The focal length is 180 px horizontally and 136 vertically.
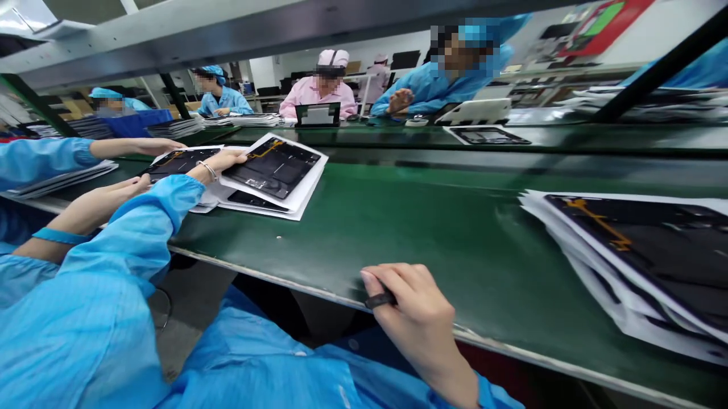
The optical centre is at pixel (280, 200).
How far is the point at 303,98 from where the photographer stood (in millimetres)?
1255

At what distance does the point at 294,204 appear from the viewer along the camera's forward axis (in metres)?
0.373

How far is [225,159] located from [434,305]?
1.287 feet

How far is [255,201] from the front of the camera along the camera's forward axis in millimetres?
410

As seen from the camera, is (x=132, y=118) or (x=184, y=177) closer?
(x=184, y=177)

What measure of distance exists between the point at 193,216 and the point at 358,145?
1.055 meters

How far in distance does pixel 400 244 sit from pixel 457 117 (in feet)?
3.117

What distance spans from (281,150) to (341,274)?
0.393m

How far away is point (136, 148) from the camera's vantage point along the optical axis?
0.548 meters

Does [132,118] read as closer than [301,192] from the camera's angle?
No

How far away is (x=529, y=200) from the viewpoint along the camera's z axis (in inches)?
13.20

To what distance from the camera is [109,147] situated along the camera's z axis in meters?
0.522

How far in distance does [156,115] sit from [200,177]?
1.277 metres

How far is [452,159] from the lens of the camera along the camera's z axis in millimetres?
1124

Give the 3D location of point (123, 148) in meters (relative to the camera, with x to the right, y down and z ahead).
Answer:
(-0.467, -0.205, 0.537)

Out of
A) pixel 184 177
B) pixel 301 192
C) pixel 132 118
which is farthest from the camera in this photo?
pixel 132 118

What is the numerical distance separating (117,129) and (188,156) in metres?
0.982

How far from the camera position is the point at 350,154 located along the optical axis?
1534 millimetres

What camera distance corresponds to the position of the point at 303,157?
476 millimetres

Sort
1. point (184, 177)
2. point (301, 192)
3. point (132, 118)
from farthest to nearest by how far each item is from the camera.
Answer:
point (132, 118) > point (301, 192) > point (184, 177)

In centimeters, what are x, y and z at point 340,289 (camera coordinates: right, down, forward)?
(8.3, 16.1, 24.6)

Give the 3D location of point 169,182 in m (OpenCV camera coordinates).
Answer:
(-0.172, -0.036, 0.281)
